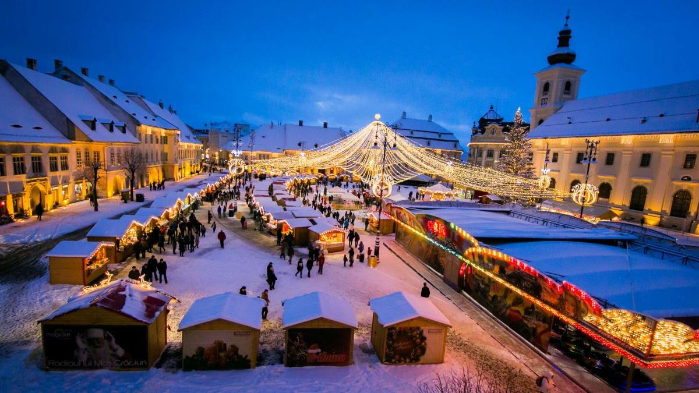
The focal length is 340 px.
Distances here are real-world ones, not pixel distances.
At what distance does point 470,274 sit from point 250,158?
5540 cm

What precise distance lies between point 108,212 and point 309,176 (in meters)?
25.7

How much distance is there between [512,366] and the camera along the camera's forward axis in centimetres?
1003

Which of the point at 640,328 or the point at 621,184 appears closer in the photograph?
the point at 640,328

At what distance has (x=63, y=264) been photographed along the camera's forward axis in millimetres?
12555

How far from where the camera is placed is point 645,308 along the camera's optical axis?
27.0 ft

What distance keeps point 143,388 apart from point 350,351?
16.7 feet

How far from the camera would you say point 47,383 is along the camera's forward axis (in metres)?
7.85

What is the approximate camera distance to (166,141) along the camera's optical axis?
46938 millimetres

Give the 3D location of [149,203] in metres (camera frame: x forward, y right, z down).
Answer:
(29.77, -17.54, 0.61)

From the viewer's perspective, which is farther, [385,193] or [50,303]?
[385,193]

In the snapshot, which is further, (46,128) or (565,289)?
(46,128)

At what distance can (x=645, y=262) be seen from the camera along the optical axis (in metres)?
11.0

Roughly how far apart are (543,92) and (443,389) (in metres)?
48.4

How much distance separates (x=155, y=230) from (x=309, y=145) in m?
51.0

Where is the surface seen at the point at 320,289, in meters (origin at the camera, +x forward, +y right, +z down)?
(14.36, -1.25, 3.93)

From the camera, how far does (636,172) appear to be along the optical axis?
3097 cm

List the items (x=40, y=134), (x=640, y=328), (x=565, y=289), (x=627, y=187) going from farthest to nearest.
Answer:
(x=627, y=187) → (x=40, y=134) → (x=565, y=289) → (x=640, y=328)

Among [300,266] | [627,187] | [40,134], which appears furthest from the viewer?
[627,187]

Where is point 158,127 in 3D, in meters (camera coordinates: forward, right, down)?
(42.81, -24.20, -8.77)

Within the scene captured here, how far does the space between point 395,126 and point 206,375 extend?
1507 centimetres

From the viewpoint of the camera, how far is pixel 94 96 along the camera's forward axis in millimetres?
35188

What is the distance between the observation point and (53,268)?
12.5 metres
